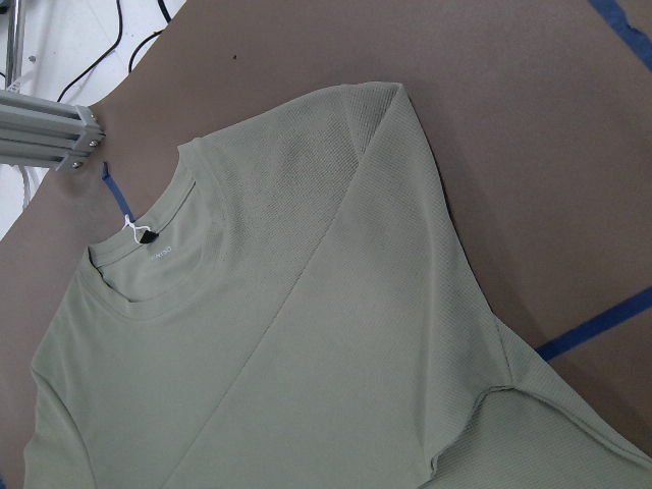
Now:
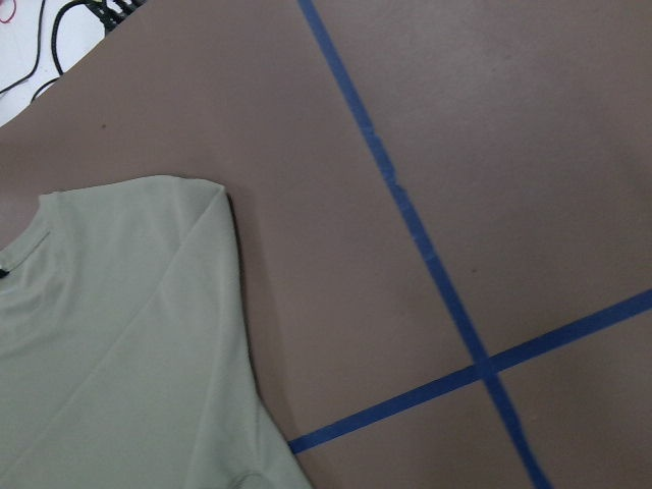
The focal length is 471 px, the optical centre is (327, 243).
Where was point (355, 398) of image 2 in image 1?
[615, 286]
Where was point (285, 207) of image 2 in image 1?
[483, 89]
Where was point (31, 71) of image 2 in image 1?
[116, 41]
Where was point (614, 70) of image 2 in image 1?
out of view
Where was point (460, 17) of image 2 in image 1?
out of view
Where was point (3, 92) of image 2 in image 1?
[90, 69]
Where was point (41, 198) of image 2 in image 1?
[179, 148]
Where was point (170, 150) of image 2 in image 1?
[323, 61]
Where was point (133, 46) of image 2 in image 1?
out of view
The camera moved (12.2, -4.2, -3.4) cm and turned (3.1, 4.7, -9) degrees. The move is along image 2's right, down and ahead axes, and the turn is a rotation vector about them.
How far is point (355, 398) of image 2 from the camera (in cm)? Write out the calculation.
Same point in image 1: (615, 286)
Lens distortion: small
Corrected for the turn = (615, 286) rotated by (-3.1, -4.7, 9) degrees = (555, 349)
Shift in x = 555 - 355 = 200 px
Pixels from centre = 555 - 327 = 228 px
Depth = (focal length · move right - pixels from centre · move ahead) / shift = (471 · 12.2 - 228 · (-3.4)) / 200 = (5746.2 - (-775.2)) / 200 = 6521.4 / 200 = 32.6 cm
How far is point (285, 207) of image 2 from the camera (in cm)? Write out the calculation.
Same point in image 1: (483, 89)
Lens distortion: small
Corrected for the turn = (483, 89) rotated by (-3.1, -4.7, 9) degrees = (459, 142)
Shift in x = 459 - 285 = 174 px
Pixels from centre = 459 - 327 = 132 px
Depth = (focal length · move right - pixels from centre · move ahead) / shift = (471 · 12.2 - 132 · (-3.4)) / 174 = (5746.2 - (-448.8)) / 174 = 6195 / 174 = 35.6 cm
